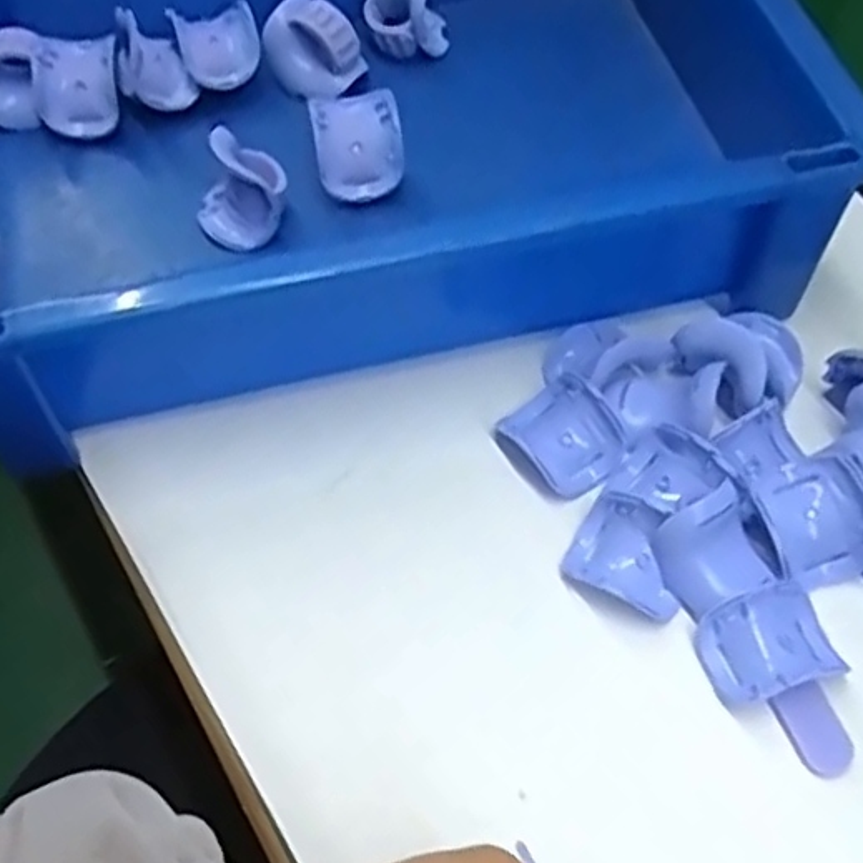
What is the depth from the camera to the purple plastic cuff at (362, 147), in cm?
36.3
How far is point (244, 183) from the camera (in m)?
0.344
